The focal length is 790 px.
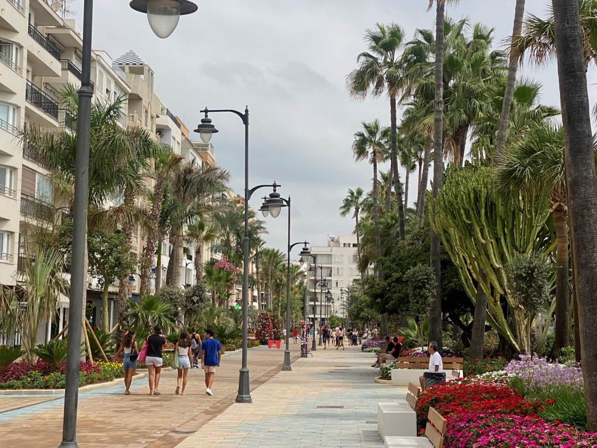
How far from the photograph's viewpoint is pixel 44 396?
761 inches

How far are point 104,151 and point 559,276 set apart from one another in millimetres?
13509

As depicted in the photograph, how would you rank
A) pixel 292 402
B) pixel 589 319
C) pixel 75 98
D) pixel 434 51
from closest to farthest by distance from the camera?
1. pixel 589 319
2. pixel 292 402
3. pixel 75 98
4. pixel 434 51

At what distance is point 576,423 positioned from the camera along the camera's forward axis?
938cm

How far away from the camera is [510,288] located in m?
23.1

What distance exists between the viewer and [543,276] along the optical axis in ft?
71.8

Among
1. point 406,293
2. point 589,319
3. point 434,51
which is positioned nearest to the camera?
point 589,319

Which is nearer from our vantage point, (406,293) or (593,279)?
(593,279)

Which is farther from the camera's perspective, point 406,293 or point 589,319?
point 406,293

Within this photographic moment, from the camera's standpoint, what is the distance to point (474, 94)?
107 feet

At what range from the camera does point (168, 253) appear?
75.8 metres

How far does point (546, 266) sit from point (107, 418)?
42.3ft

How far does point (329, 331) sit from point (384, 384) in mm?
53766

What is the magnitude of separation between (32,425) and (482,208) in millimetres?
16056

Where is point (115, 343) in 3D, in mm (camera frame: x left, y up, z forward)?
(6583, -4314, 28080)

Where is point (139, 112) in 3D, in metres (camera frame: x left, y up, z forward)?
(12.97, 9.14, 63.71)

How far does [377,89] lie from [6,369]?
2521 cm

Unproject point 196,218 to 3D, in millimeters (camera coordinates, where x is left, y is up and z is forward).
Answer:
(6697, 381, 51398)

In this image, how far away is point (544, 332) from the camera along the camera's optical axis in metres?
25.8

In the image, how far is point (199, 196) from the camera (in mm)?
43913

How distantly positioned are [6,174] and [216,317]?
19.3 m

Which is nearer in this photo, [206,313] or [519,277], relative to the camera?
[519,277]

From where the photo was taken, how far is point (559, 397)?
10176mm
